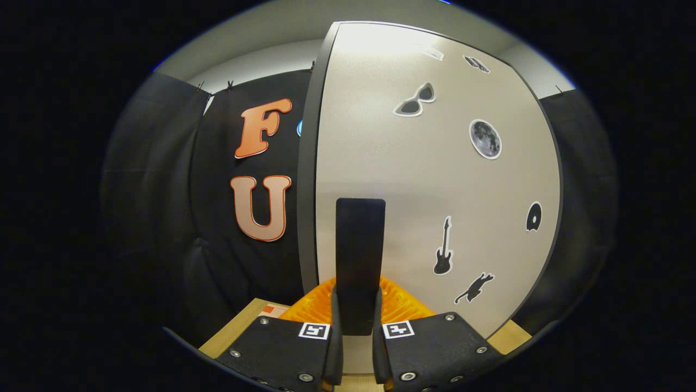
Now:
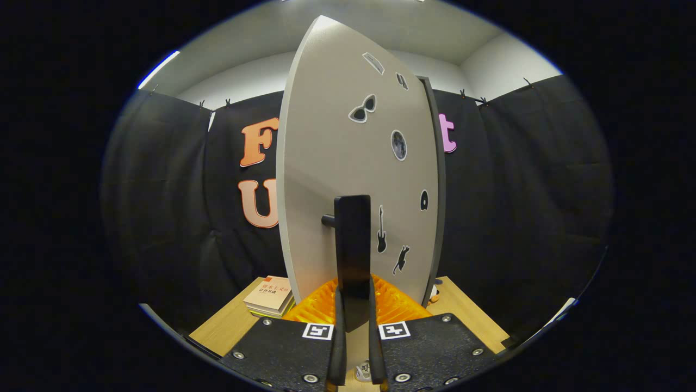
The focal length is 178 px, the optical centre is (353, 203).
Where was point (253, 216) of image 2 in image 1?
[248, 225]
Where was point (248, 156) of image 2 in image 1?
[246, 145]
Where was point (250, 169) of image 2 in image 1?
[247, 162]
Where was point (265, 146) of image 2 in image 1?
[269, 132]
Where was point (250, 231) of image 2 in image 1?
[245, 242]
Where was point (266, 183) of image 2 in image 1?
[267, 181]
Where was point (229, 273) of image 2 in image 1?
[220, 289]
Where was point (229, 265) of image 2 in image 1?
[220, 279]
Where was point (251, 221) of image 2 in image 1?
[245, 231]
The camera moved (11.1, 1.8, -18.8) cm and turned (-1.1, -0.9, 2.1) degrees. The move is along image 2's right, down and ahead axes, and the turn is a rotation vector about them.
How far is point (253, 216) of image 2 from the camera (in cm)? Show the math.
Same point in image 1: (248, 225)
Lens distortion: too large to triangulate
Depth ~ 84.3 cm
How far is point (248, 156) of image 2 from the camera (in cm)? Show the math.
Same point in image 1: (246, 145)
Lens distortion: too large to triangulate
Depth ~ 82.9 cm
